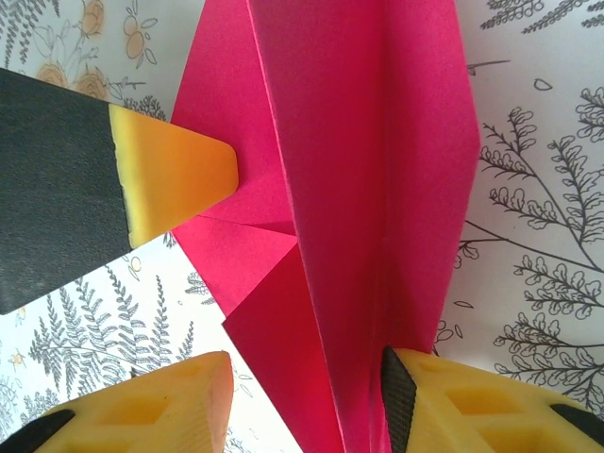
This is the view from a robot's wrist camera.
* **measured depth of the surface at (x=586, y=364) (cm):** 9.0
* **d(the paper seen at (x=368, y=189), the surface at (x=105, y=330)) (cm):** 17.1
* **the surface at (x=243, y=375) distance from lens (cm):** 14.7
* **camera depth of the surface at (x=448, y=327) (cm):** 10.6
